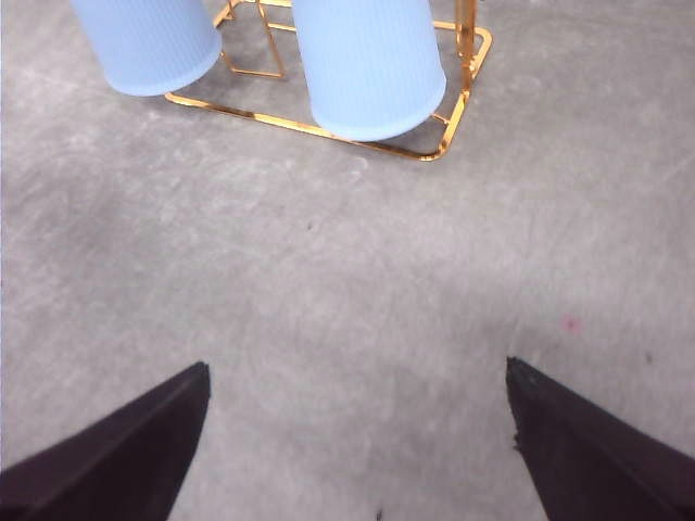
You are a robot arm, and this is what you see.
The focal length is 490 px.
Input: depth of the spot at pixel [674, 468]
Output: 0.076 m from the camera.
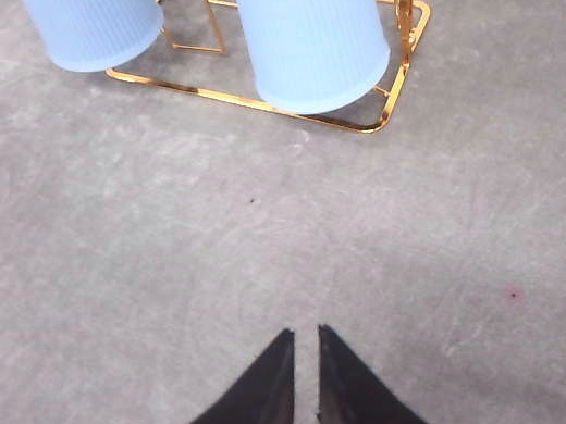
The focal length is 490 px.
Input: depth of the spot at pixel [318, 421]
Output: 0.234 m from the camera.
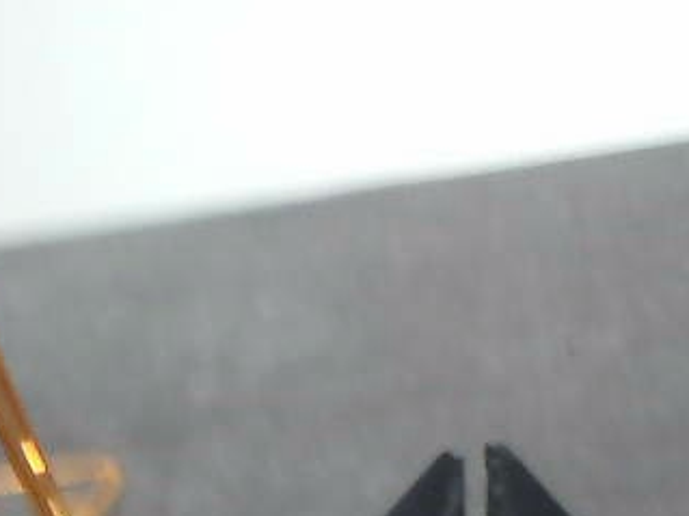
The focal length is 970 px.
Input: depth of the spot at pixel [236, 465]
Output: 0.434 m from the camera.
